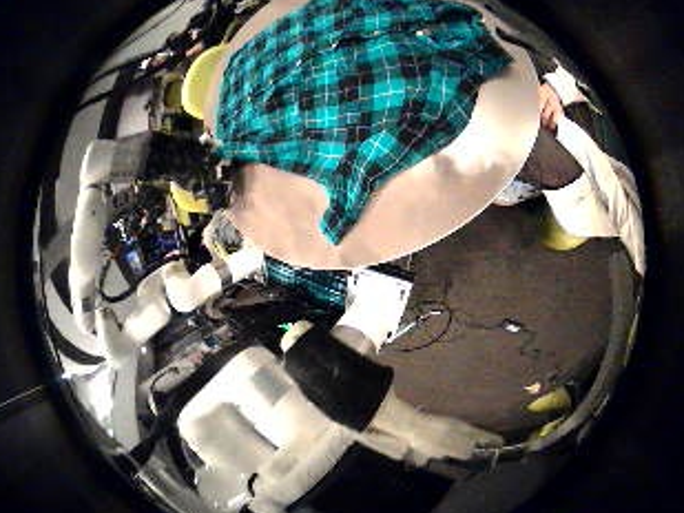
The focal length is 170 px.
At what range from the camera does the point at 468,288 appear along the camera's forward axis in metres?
0.857

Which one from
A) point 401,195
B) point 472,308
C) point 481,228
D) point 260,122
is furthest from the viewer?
point 472,308

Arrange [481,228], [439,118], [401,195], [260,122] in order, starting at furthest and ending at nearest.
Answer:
[481,228], [260,122], [401,195], [439,118]

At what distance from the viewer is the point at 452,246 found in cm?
83.8

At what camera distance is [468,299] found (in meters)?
0.875

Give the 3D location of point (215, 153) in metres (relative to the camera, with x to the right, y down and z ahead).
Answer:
(-0.288, -0.237, 0.281)

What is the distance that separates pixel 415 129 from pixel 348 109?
0.332ft

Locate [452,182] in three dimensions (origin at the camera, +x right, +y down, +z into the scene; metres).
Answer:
(0.139, -0.093, 0.175)

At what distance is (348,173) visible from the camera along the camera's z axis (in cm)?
22.6

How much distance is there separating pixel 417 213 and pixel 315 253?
20.5 cm

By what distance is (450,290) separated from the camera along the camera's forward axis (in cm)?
92.5

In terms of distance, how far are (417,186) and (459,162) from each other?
6.4 cm

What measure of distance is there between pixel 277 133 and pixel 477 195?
13.49 inches

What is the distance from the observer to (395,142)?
7.07 inches

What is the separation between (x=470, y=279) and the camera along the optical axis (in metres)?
0.835

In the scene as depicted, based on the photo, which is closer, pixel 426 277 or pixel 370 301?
pixel 370 301

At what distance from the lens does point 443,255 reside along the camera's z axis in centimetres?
88.3

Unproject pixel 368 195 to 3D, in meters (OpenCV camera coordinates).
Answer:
(0.038, -0.085, 0.224)

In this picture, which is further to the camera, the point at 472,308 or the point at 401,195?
the point at 472,308

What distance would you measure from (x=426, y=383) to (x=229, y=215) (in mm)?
2045

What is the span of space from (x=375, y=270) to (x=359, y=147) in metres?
0.234

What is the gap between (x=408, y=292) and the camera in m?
0.317

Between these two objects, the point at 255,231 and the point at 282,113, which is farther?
the point at 255,231
